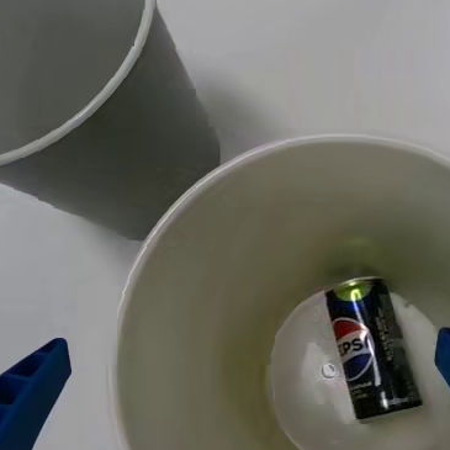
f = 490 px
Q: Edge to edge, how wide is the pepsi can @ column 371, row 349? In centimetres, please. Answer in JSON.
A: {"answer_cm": 5.0}
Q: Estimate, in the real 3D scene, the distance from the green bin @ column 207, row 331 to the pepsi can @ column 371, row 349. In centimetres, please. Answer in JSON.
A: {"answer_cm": 13.3}
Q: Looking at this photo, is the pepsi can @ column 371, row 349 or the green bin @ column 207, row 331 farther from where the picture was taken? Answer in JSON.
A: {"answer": "pepsi can"}
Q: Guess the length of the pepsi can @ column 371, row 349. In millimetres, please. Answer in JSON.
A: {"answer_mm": 102}
